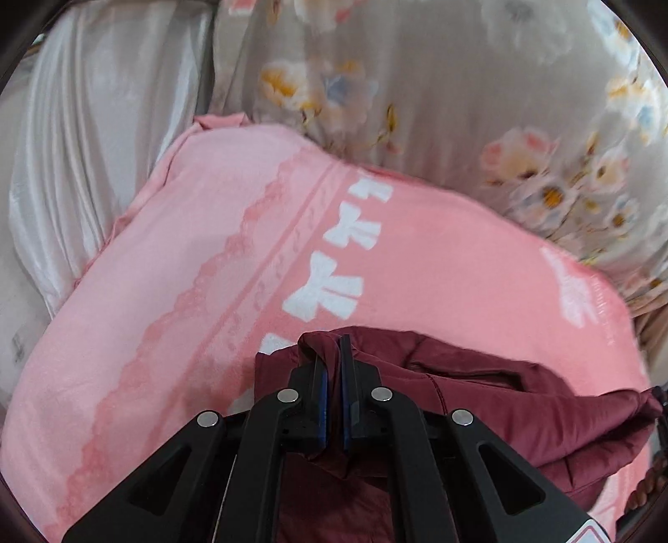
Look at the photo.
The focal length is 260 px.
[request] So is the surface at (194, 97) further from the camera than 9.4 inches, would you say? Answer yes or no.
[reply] Yes
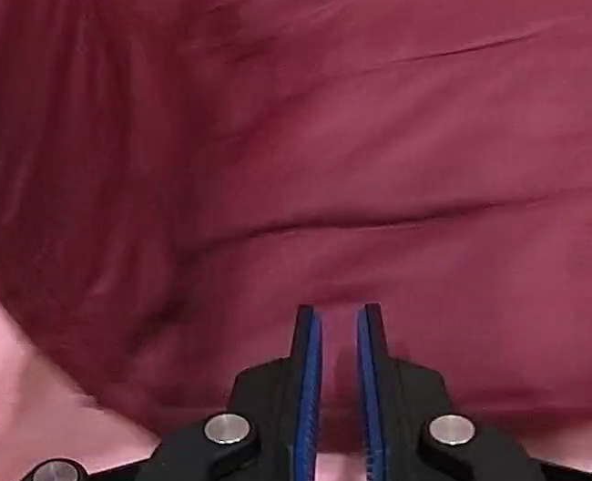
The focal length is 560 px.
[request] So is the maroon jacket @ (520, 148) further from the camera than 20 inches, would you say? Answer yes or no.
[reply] No
